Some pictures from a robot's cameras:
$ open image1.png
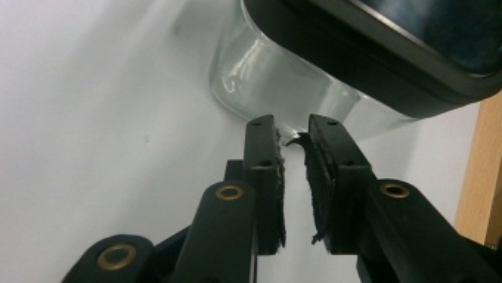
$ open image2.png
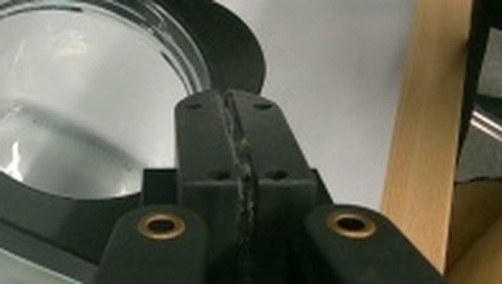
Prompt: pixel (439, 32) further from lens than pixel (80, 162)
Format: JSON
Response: {"result": true}

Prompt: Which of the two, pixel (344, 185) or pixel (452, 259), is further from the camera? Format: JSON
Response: {"result": "pixel (452, 259)"}

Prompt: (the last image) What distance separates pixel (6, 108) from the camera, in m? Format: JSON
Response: {"result_m": 0.190}

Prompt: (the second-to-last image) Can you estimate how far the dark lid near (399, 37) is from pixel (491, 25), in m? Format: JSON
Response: {"result_m": 0.035}

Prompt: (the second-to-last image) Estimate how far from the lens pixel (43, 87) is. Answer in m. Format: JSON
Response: {"result_m": 0.134}

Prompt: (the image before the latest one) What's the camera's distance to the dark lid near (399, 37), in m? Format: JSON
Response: {"result_m": 0.080}

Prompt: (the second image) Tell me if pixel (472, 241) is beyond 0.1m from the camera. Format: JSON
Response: {"result": true}

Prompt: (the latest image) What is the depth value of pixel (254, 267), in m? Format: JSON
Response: {"result_m": 0.086}

